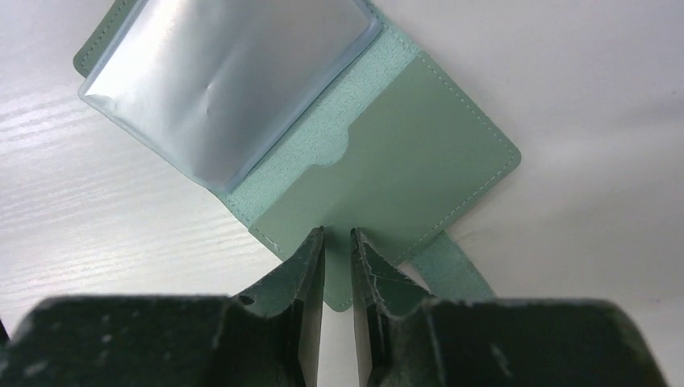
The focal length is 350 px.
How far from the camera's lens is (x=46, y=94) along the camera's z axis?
15.6cm

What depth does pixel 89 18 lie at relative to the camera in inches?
5.83

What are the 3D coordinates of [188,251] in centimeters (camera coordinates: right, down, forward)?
(-7.2, 2.7, 16.4)

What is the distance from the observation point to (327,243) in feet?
0.50

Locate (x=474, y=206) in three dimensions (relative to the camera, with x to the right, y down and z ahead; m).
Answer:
(0.057, 0.005, 0.148)

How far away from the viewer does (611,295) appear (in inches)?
5.90

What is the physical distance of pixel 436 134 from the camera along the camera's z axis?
139mm

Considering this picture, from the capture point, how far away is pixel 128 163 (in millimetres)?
159

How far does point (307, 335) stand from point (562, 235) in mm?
126

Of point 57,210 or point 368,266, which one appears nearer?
point 368,266

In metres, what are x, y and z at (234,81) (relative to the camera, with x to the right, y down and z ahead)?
(-0.042, -0.045, 0.137)

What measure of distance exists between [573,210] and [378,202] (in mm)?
82

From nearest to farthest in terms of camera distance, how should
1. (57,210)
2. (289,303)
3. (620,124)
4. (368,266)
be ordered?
(289,303) → (368,266) → (620,124) → (57,210)

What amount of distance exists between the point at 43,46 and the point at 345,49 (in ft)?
0.44

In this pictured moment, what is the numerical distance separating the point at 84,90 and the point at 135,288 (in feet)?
0.31

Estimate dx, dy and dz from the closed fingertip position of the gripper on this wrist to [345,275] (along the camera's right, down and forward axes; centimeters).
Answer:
(0.4, 1.9, 0.5)

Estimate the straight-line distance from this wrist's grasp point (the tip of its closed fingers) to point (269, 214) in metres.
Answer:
0.03

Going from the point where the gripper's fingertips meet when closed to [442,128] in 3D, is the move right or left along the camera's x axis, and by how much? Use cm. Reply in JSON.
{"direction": "right", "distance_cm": 4.2}

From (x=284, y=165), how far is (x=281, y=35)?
2.01 inches

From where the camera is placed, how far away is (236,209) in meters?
0.15

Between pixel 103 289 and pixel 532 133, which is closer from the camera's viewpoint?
pixel 532 133

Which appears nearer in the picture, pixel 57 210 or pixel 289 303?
pixel 289 303

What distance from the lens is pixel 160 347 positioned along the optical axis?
0.03 meters

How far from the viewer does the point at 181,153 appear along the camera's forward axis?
0.15 metres

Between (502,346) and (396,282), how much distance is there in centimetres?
5.6

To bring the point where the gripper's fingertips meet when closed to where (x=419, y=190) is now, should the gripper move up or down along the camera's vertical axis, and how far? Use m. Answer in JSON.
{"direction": "up", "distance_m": 0.018}

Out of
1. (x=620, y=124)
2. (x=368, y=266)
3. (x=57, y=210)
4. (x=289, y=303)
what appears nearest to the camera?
(x=289, y=303)
